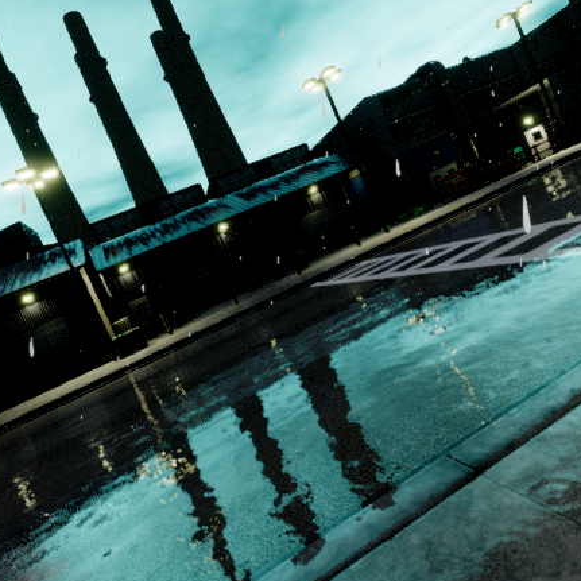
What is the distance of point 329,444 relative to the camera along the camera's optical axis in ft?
15.0

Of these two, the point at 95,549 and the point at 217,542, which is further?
the point at 95,549

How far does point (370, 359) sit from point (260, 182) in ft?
114

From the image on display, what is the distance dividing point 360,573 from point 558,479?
1223 millimetres

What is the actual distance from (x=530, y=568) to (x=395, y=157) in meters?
36.1

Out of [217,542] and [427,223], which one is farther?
[427,223]

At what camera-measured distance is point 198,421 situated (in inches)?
280

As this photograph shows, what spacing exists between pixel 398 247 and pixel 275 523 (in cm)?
1661

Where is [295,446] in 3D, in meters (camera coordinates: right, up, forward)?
(0.04, -1.72, 4.83)

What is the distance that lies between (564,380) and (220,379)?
700 centimetres

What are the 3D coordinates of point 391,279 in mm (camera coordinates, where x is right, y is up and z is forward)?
(2771, 312, 12242)

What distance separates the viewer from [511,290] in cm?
699

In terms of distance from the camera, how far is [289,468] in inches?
174

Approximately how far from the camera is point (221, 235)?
38.1 metres

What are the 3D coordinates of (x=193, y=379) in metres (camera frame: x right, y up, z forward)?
(-2.40, -2.16, 10.45)

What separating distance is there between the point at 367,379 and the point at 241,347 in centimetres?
647

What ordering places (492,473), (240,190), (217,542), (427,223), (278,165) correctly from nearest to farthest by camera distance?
(492,473)
(217,542)
(427,223)
(240,190)
(278,165)

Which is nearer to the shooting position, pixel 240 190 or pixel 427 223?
pixel 427 223

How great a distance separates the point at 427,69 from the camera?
3671 cm

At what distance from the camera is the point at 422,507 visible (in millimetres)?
2714

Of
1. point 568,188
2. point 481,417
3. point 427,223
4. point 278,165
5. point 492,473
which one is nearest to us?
point 492,473

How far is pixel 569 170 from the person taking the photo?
19.8 meters

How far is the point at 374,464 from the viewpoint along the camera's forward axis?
3.90 meters
